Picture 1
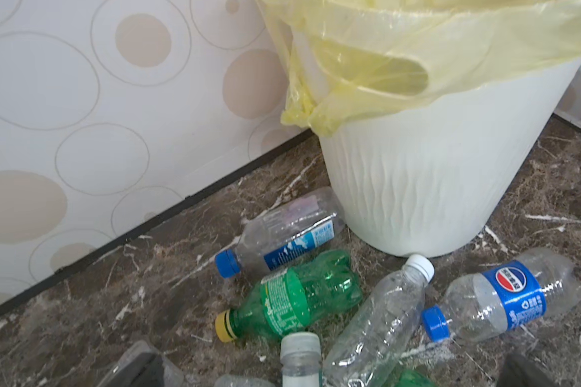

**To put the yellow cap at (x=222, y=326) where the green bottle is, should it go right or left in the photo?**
right

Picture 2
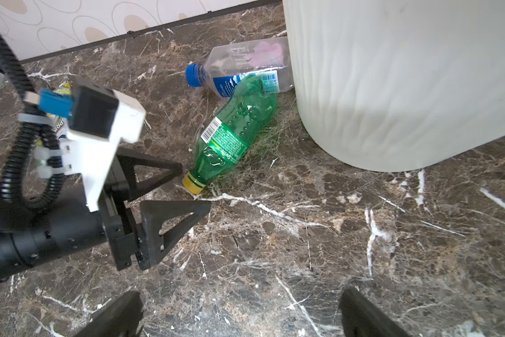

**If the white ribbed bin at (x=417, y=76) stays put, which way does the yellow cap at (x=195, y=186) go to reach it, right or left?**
right

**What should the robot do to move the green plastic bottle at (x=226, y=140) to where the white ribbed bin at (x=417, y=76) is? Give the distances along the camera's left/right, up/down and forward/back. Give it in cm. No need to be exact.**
11 right, 0 up and 15 back

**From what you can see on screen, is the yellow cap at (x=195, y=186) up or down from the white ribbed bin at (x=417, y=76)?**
down

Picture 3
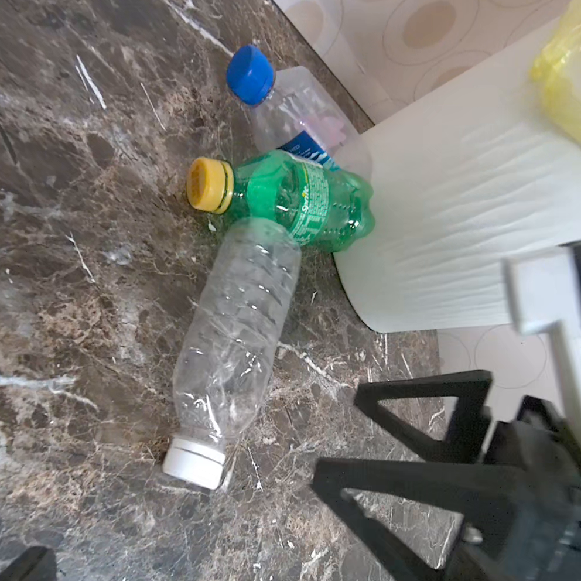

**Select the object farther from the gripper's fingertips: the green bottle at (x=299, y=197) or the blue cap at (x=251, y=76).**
blue cap

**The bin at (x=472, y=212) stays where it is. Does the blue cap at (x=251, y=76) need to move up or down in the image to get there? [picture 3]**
down

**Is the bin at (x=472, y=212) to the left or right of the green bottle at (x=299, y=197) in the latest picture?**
right

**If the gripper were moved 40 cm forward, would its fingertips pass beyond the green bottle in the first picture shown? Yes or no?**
Yes.

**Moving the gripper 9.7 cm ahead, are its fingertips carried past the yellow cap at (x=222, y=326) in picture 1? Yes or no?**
No.

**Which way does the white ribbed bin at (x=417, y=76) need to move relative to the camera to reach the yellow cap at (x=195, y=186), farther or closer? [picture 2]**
farther

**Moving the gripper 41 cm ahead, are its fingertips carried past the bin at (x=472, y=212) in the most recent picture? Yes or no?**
Yes.

